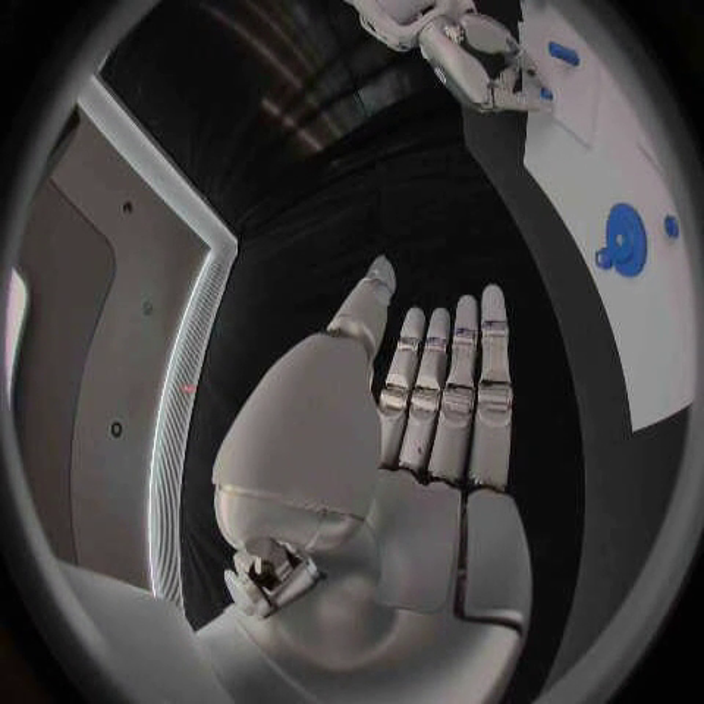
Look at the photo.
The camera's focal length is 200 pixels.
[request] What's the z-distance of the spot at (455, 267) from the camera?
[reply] 57.9 cm
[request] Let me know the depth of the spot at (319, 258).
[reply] 91.7 cm
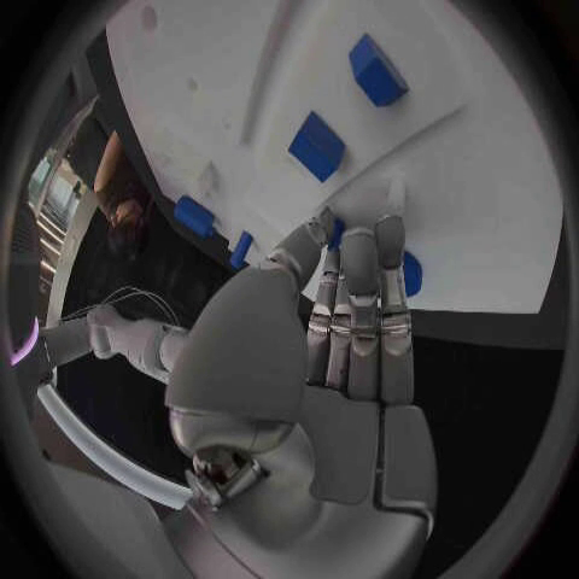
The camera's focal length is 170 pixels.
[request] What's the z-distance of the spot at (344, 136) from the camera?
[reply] 6.2 cm
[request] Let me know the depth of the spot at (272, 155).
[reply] 9.3 cm
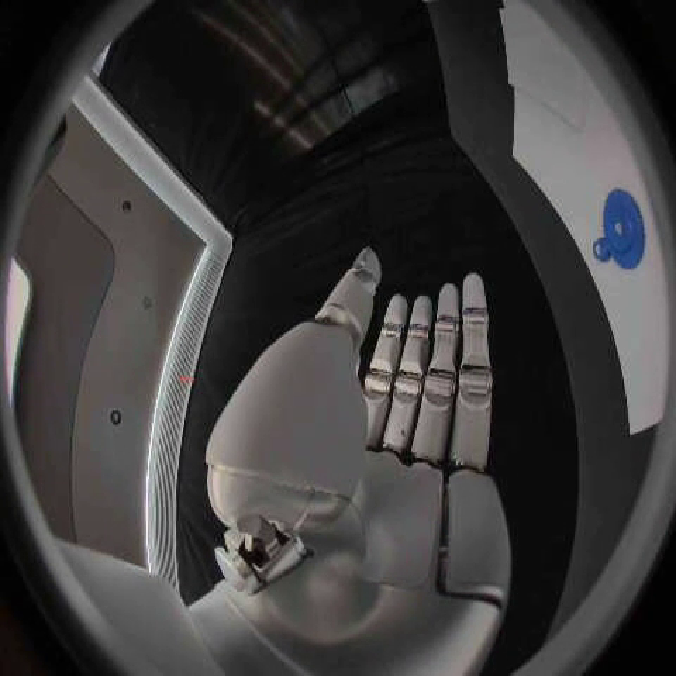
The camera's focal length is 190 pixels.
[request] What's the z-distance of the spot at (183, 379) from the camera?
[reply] 120.5 cm
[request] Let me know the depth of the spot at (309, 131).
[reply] 94.8 cm
